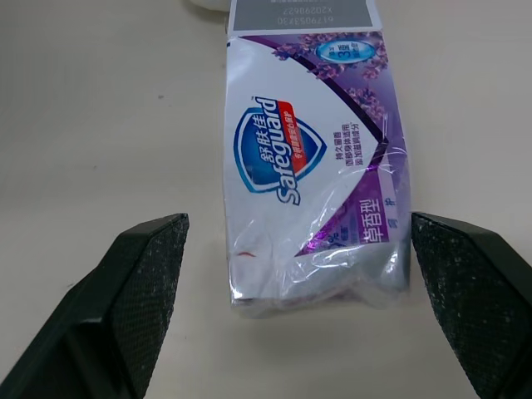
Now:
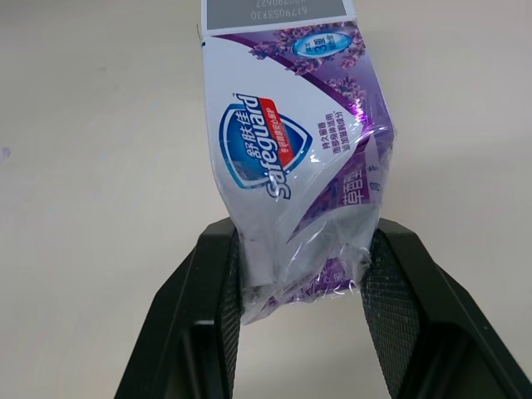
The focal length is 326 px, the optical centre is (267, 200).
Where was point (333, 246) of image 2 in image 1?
moved
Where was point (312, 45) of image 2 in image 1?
moved
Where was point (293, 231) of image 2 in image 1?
moved
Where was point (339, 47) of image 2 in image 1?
moved
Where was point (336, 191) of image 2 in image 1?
moved
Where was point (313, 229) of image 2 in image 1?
moved
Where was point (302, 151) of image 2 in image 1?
moved
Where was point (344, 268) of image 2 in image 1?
moved
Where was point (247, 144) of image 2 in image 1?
moved
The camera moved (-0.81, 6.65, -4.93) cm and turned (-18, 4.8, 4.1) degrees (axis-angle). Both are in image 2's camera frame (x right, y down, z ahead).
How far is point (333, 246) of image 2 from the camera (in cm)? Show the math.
In image 1: it moved, so can't triangulate
Estimated depth ≈ 8.4 cm
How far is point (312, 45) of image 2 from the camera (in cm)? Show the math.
In image 1: it moved, so can't triangulate
Estimated depth ≈ 10.6 cm
